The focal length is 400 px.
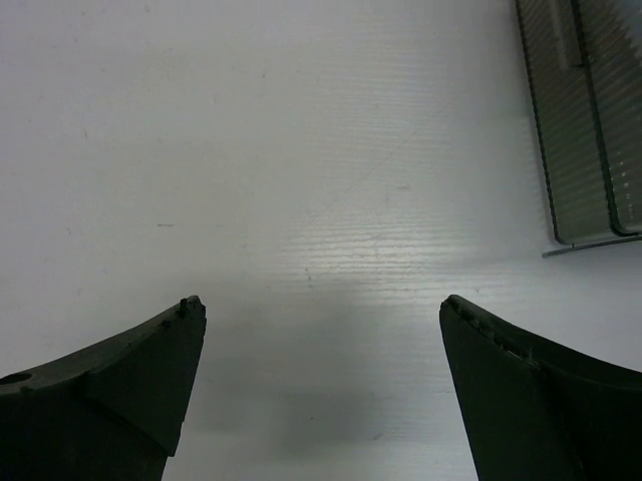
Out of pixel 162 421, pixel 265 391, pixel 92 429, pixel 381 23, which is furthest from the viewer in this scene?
pixel 381 23

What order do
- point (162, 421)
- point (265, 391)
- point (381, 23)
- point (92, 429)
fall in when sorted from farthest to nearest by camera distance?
point (381, 23)
point (265, 391)
point (162, 421)
point (92, 429)

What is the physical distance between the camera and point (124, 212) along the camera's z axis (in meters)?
0.24

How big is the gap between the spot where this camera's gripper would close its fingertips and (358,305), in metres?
0.09

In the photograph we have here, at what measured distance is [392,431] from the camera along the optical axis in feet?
0.74

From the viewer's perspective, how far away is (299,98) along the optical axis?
24.9 cm

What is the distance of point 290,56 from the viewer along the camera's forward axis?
0.25 m

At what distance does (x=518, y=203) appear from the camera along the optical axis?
0.776ft

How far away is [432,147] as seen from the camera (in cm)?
24.2

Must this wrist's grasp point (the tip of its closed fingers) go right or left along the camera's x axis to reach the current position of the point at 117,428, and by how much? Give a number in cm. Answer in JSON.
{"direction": "left", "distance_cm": 4.4}

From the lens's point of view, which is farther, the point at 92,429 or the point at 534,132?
the point at 534,132

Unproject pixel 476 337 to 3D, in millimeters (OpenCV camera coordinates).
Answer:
(43, 27, 112)

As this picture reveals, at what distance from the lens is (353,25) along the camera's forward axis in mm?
253

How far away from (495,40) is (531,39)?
21 millimetres

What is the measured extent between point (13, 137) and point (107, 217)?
0.09 meters

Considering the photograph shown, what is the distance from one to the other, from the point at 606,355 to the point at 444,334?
0.15 metres

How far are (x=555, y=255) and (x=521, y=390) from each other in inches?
6.83

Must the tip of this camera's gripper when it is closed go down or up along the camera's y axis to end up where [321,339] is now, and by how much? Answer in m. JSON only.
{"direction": "down", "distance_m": 0.033}

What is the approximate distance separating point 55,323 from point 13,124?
0.13m

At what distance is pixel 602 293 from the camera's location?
0.23 m

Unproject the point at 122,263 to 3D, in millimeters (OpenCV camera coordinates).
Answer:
(-125, 12, 241)

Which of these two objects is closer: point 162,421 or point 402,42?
point 162,421

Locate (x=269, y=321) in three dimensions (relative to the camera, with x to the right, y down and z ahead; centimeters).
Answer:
(-3.3, 4.6, 23.4)

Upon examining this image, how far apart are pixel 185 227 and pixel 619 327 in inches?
10.40

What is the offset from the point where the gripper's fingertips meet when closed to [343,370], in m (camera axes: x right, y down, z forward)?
(0.012, 0.051, 0.080)

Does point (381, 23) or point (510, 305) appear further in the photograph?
point (381, 23)

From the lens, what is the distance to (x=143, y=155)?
0.25 metres
